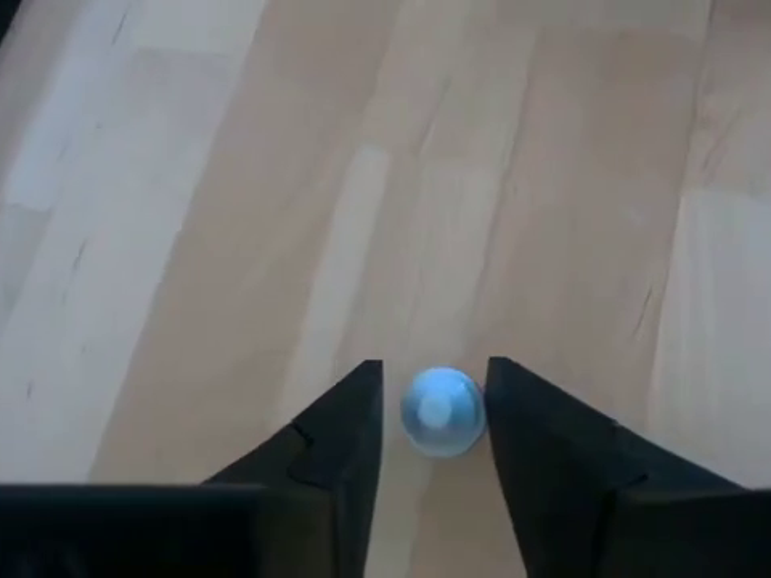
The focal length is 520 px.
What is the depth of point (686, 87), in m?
0.147
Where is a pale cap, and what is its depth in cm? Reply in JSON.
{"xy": [439, 408], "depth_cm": 12.2}
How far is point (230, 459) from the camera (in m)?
0.140
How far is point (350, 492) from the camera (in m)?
0.070
